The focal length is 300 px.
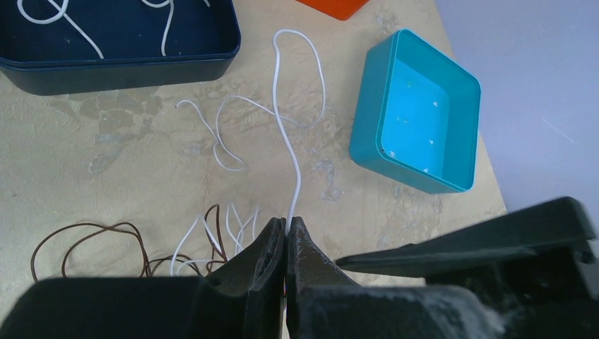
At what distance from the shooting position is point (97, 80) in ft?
0.82

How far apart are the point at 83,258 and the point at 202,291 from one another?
289 millimetres

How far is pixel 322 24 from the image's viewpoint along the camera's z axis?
0.41m

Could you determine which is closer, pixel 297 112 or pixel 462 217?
pixel 297 112

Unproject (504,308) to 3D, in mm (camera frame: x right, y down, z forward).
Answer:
(109, 74, 164)

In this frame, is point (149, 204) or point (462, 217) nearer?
point (149, 204)

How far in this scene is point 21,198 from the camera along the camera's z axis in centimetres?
24.0

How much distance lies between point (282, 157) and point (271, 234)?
24.6 cm

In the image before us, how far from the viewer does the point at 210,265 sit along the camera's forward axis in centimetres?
29.7

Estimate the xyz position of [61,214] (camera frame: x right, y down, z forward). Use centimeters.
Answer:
(-20.3, 3.5, 25.1)

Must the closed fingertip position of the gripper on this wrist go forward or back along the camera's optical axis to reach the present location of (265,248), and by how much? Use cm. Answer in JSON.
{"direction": "back", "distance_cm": 4.9}

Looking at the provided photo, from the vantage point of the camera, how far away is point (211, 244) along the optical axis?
0.31 meters

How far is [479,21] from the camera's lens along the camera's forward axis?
20.13 inches

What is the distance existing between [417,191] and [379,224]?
0.297ft

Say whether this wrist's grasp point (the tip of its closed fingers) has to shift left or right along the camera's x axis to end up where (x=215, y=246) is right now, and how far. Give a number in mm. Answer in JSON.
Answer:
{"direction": "left", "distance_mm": 82}

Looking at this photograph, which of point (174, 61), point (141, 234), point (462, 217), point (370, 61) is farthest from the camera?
point (462, 217)

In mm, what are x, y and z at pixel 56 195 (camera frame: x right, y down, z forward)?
(-207, 20, 251)

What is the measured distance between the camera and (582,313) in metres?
0.14

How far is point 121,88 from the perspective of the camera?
28.0 cm

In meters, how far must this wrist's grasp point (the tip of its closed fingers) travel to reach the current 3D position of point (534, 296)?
0.14

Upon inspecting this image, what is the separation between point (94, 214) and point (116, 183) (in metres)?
0.03

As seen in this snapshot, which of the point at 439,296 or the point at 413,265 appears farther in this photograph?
the point at 413,265

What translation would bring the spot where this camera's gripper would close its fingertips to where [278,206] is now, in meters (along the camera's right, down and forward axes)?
(-0.021, 0.014, 0.198)

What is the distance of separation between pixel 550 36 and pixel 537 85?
0.07m

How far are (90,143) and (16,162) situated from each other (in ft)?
0.17

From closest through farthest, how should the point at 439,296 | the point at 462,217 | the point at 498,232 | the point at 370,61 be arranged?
the point at 439,296 < the point at 498,232 < the point at 370,61 < the point at 462,217

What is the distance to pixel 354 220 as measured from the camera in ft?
1.30
